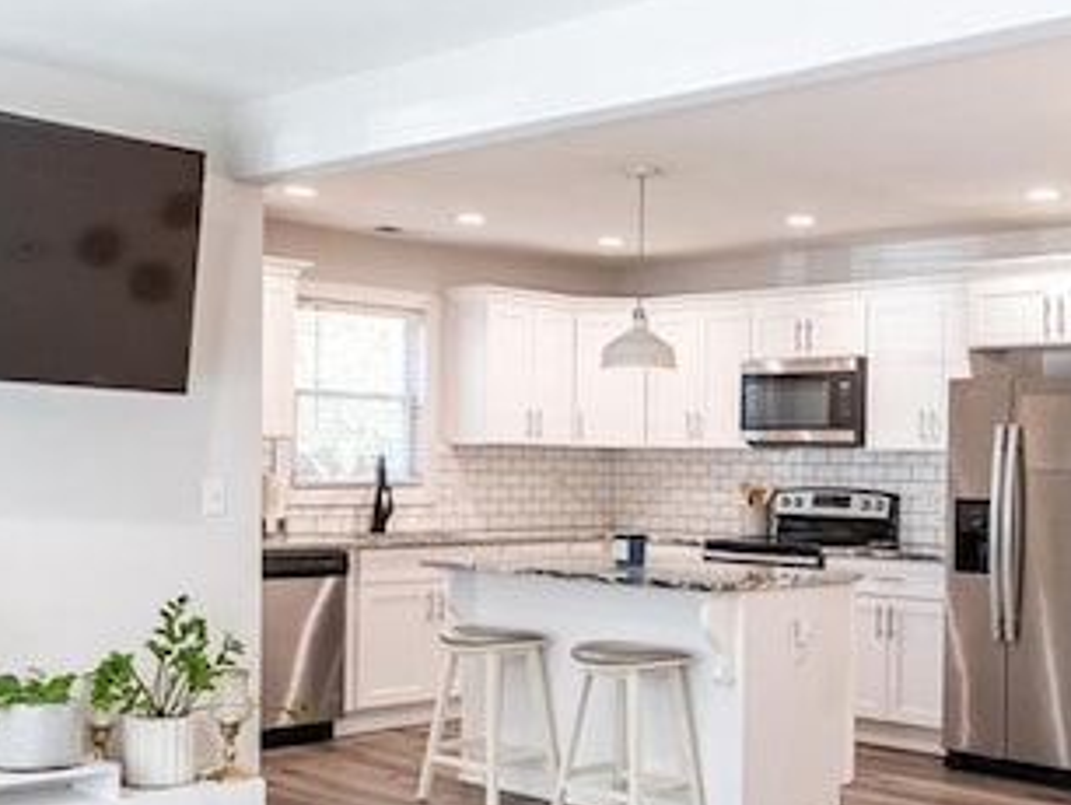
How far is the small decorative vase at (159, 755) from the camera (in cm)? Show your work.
Opposite edges: (119, 751), (199, 751)
True size ≈ 24.5 cm
Apparent size = 199 − 119 = 80 px
Focal length ≈ 1530 px
Depth = focal length × true size ÷ apparent size = 1530 × 24.5 ÷ 80 = 468.6 cm
